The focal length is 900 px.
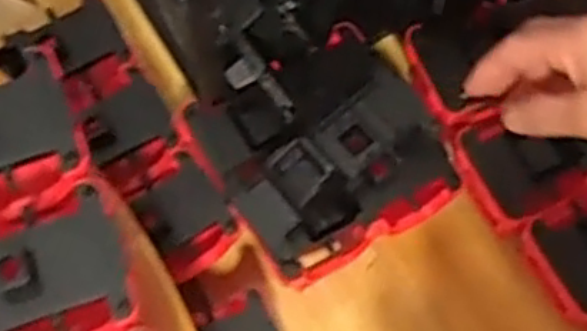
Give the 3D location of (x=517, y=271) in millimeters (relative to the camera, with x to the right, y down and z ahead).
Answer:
(179, 85, 725)

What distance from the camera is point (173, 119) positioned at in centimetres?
66.7

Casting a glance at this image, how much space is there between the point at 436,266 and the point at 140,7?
0.344 m

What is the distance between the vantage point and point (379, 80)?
25.86 inches

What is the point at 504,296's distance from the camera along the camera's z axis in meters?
0.722

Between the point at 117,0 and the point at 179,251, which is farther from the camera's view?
the point at 117,0

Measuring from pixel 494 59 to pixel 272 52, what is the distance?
9.11 inches

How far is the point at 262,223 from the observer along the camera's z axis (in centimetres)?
65.3

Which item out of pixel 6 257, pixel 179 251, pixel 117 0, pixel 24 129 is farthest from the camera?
pixel 117 0

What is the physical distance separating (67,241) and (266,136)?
25.8 centimetres

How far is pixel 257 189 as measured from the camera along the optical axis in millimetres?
654

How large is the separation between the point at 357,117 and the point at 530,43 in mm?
200

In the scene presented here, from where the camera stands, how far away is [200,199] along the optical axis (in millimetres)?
653

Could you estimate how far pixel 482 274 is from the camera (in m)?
0.729

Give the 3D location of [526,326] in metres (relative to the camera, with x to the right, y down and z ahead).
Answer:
(0.183, 0.127, 0.713)

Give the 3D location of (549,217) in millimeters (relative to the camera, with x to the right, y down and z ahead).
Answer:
(187, 38, 666)

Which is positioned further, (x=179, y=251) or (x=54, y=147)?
(x=179, y=251)

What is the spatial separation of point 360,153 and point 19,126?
25.9cm

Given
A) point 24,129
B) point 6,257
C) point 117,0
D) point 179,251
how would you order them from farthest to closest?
point 117,0
point 179,251
point 24,129
point 6,257

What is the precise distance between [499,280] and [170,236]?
0.268 meters

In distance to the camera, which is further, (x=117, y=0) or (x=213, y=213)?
(x=117, y=0)

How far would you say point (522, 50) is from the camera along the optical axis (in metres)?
0.478

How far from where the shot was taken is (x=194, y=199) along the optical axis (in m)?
0.653
